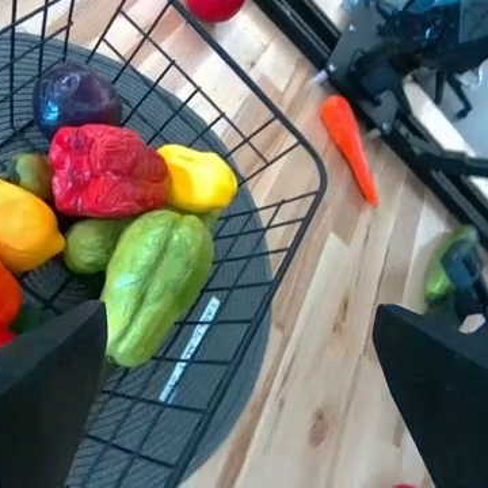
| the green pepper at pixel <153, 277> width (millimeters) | 58 |
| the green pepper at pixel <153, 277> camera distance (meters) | 0.26 |
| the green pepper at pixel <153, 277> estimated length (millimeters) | 102 |
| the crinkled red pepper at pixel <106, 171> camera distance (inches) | 11 |
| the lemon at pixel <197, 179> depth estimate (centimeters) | 31 |
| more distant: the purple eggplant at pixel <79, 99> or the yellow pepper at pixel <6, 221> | purple eggplant |
